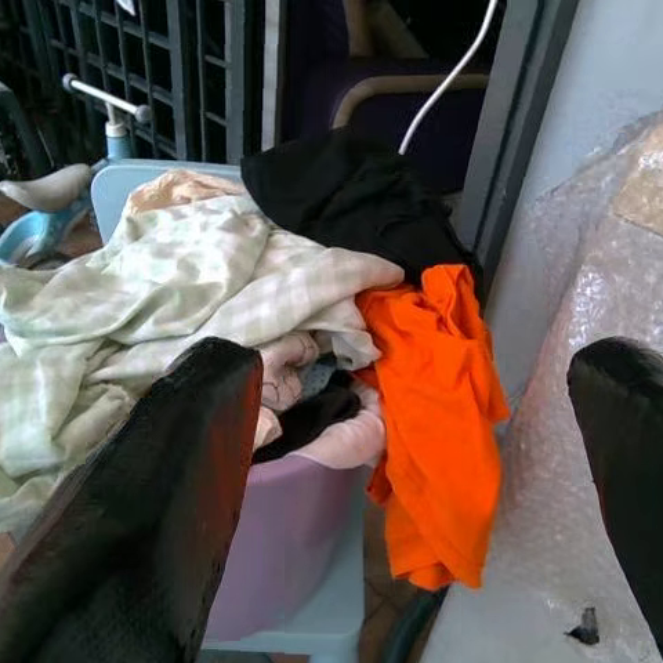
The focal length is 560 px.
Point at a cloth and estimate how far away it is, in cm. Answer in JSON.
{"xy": [435, 482], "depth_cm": 35.2}
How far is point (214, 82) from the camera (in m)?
1.317
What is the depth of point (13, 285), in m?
0.387
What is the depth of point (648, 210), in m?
0.296
